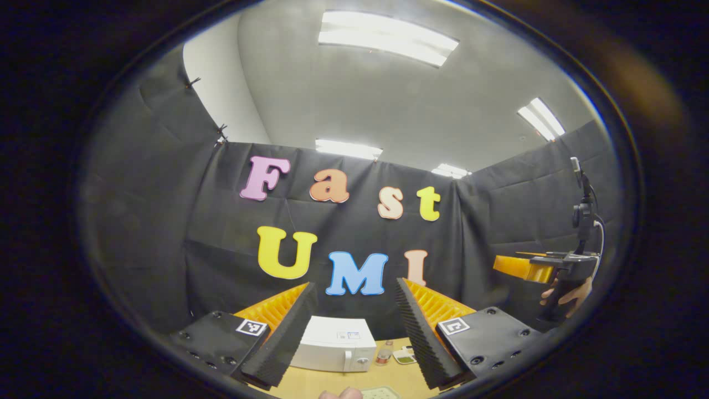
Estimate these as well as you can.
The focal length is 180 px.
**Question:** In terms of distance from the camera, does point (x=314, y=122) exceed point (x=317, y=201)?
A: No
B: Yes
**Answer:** B: Yes

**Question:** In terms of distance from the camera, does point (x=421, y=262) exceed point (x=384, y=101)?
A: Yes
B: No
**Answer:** B: No

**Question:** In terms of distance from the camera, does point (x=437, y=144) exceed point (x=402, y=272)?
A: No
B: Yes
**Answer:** B: Yes

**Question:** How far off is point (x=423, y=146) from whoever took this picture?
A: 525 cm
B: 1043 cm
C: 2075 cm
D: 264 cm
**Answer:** D: 264 cm

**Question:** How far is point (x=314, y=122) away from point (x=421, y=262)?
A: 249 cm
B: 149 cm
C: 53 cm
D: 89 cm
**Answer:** A: 249 cm

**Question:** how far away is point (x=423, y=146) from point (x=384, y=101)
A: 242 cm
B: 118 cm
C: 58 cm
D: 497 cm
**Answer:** B: 118 cm

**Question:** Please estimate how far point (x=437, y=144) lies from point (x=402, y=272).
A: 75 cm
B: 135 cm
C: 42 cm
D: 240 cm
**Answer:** D: 240 cm

